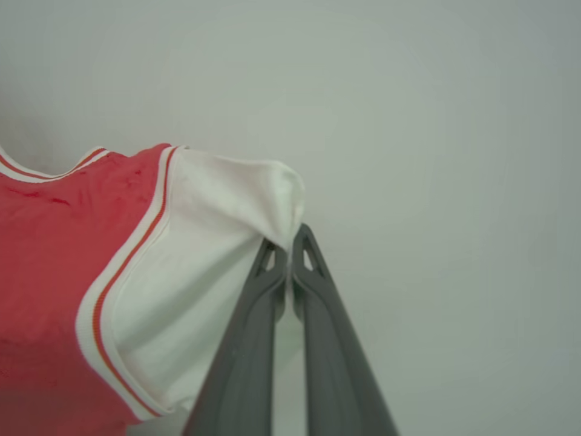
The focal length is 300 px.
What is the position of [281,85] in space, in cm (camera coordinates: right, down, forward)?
(-0.8, -11.4, 25.3)

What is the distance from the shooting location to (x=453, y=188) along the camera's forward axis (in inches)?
10.46

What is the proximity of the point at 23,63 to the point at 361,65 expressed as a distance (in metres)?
0.300

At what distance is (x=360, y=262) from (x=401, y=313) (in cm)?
7.0

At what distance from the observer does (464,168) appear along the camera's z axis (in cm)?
26.1

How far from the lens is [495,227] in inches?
10.62

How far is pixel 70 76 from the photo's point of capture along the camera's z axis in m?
0.247

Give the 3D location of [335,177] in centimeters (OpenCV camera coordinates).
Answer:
(4.1, -3.8, 27.1)

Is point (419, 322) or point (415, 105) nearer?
point (415, 105)

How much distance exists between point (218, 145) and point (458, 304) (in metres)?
0.271

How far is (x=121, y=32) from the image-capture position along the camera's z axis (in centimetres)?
23.0

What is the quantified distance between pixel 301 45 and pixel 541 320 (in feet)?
1.122

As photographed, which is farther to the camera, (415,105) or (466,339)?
(466,339)

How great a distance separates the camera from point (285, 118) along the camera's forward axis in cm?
25.8

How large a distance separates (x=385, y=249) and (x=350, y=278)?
0.139 ft

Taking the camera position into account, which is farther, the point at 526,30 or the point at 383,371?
the point at 383,371

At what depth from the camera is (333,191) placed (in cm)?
27.3

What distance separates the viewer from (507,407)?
321mm

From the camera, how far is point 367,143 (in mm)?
264

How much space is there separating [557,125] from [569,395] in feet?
0.936

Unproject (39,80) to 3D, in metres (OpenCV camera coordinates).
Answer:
(-0.227, -0.124, 0.251)
